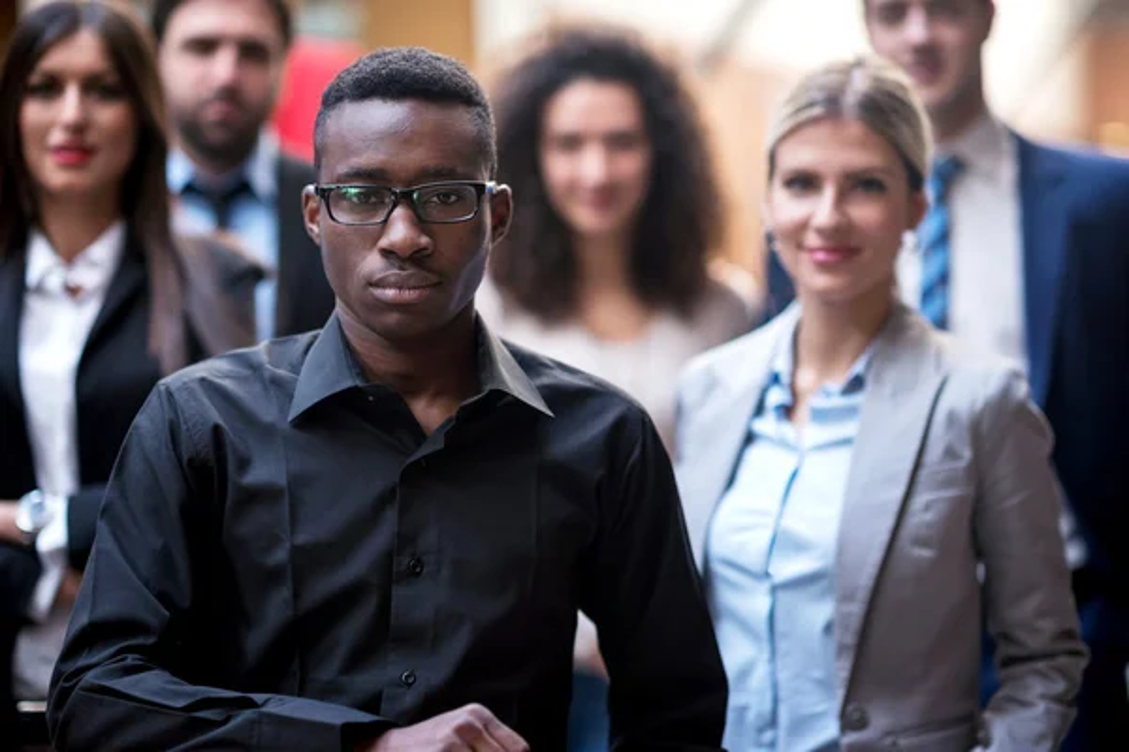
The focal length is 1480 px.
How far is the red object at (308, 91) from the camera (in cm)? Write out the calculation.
Opposite edges: (336, 40), (284, 151)
Real size ≈ 36.5 cm
Size in pixels = √((336 - 284)² + (151 - 40)²) = 123 px
Distance from the camera = focal length · real size / size in pixels = 1480 · 36.5 / 123 = 439.2 cm
